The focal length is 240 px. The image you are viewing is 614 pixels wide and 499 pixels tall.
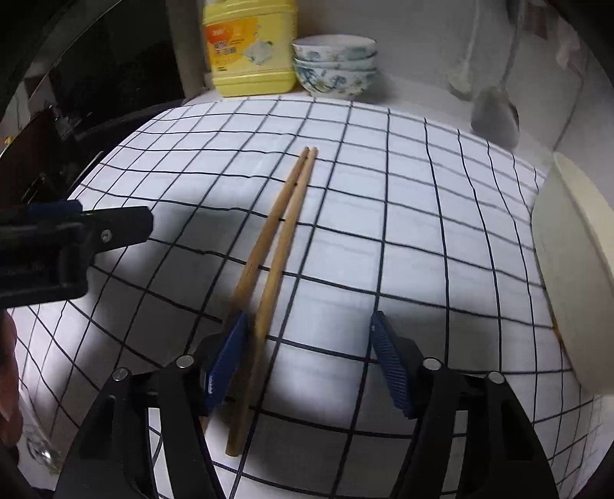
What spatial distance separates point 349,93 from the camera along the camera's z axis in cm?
26.3

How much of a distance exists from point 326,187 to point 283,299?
9.8 cm

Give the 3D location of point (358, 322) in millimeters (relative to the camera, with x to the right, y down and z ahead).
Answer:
(28, 33, 125)

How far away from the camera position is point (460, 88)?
0.254m

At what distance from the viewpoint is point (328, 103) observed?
24.9cm

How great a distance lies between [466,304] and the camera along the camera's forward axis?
0.128m

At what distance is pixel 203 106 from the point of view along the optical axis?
0.268 meters

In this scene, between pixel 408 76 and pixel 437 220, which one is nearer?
pixel 437 220

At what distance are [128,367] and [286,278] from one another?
11.8 centimetres

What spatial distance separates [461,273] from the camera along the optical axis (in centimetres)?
14.0

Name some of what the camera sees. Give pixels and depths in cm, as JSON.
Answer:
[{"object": "checked cloth", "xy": [403, 215], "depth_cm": 16.6}]

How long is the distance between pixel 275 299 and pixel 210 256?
5.3 cm

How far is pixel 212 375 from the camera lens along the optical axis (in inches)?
2.62

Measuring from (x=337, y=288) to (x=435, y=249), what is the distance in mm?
79

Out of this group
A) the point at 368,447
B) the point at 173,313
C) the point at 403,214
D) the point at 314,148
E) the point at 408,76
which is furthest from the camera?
the point at 408,76

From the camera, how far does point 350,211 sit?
0.548 ft

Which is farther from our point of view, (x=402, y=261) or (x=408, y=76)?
(x=408, y=76)

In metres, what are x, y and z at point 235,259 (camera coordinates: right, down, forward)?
(-0.045, -0.002, 0.143)
